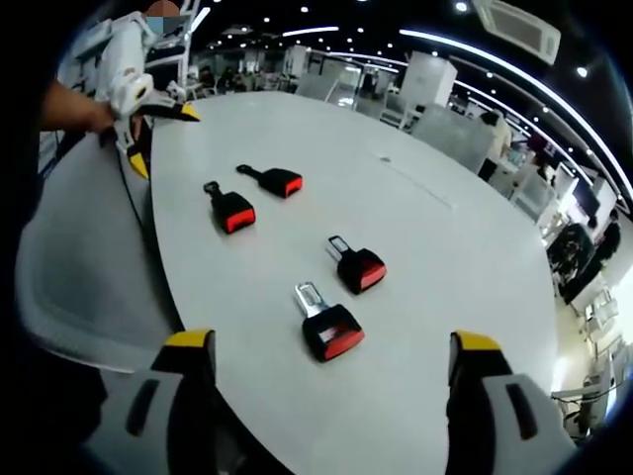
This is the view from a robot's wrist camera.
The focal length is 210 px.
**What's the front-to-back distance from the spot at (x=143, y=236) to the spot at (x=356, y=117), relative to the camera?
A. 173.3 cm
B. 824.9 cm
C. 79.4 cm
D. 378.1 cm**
C

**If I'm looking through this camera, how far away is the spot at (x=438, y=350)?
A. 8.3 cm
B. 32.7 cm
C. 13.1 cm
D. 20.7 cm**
D

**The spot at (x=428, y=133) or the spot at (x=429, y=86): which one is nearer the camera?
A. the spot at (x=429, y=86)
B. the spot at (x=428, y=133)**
B

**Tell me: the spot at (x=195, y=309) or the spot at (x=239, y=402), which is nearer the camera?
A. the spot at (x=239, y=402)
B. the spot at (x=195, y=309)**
A

